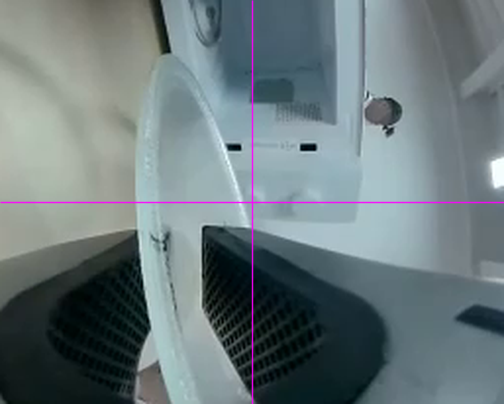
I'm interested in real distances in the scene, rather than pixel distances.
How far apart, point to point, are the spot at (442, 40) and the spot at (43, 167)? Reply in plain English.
distance from the spot at (442, 40) to the spot at (43, 167) is roughly 12.5 feet
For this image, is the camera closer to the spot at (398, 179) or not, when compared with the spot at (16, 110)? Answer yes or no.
no
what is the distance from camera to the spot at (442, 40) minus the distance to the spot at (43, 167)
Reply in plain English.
In this image, the spot at (442, 40) is behind the spot at (43, 167) by roughly 8.5 feet.
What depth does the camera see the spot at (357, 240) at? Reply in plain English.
The spot at (357, 240) sits 9.8 feet from the camera.
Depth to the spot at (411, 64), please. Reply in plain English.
The z-distance from the camera to the spot at (411, 64) is 9.4 feet.
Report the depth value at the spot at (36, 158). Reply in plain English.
Seen from the camera, the spot at (36, 158) lies at a depth of 0.6 feet.
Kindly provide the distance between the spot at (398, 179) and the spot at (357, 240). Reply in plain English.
The straight-line distance between the spot at (398, 179) and the spot at (357, 240) is 2.3 feet.
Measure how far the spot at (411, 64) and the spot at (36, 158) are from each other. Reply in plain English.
Taking depth into account, the spot at (411, 64) and the spot at (36, 158) are 11.6 feet apart.
